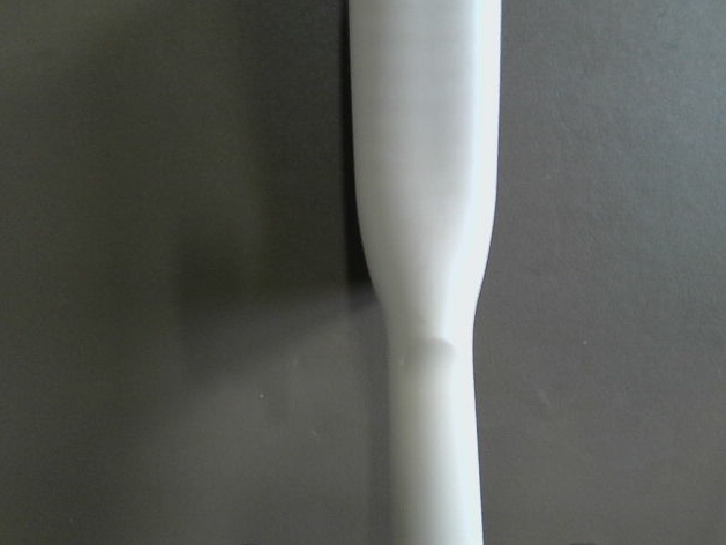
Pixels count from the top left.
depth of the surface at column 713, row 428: 21.0 centimeters
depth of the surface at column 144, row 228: 20.4 centimeters
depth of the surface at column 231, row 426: 21.3 centimeters
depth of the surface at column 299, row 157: 19.9 centimeters
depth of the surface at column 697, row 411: 20.9 centimeters
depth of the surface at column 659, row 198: 19.9 centimeters
